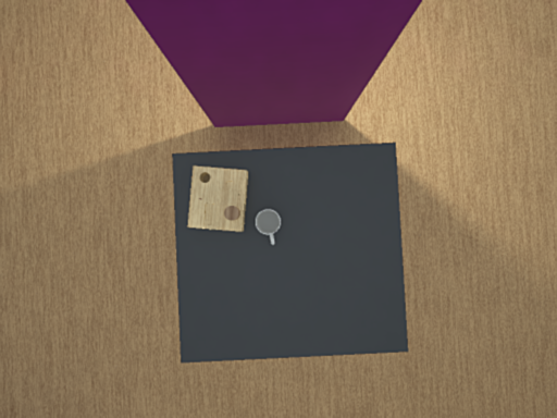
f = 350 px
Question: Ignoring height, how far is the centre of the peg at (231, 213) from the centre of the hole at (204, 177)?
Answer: Approx. 0.152 metres.

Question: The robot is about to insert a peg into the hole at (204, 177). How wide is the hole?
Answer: Approx. 0.036 metres.

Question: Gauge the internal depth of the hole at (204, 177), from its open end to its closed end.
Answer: Approx. 0.056 metres.

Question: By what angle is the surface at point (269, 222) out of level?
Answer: Approx. 0 deg.

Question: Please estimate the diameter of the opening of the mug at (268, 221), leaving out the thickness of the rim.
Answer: Approx. 0.076 metres.

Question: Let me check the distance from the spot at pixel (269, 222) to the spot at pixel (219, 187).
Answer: Approx. 0.207 metres.

